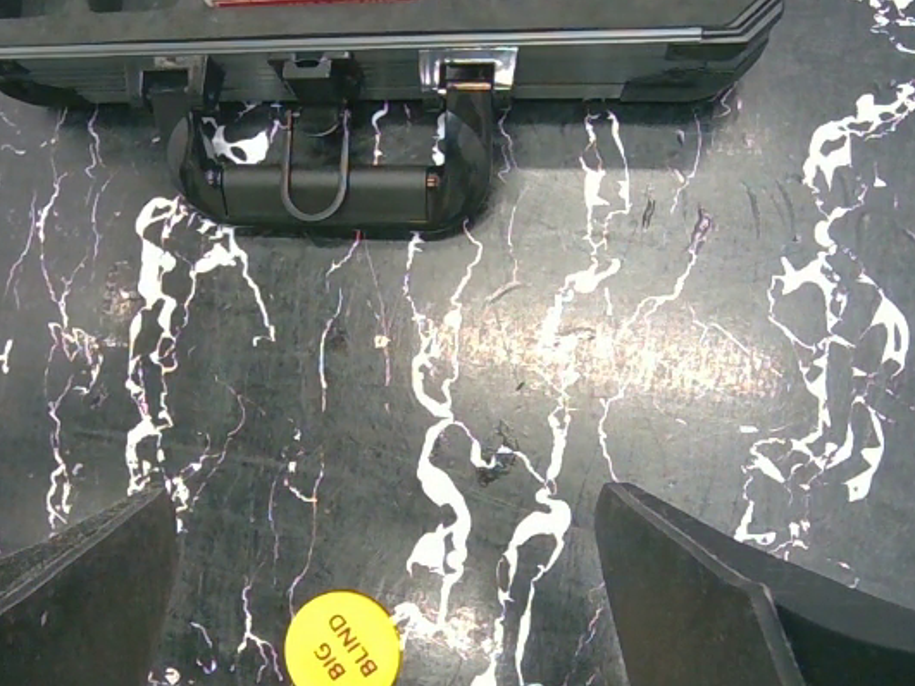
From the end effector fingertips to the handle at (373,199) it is 0.19 metres.
